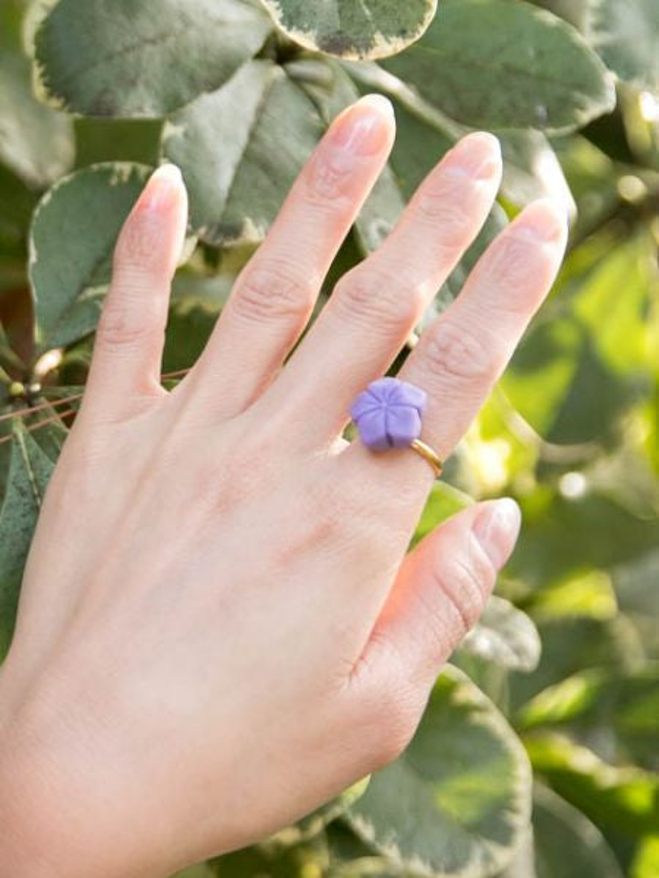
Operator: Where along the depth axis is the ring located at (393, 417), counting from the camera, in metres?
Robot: 0.493 metres.
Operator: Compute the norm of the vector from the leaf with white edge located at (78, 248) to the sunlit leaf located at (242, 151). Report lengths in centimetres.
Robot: 4.5 centimetres.
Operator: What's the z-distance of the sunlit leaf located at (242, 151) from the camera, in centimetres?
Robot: 53.7 centimetres.
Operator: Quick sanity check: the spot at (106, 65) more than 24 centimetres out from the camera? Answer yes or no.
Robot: Yes.
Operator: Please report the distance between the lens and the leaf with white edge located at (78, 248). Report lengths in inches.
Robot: 21.2 inches.
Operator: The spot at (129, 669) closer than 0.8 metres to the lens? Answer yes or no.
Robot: Yes.
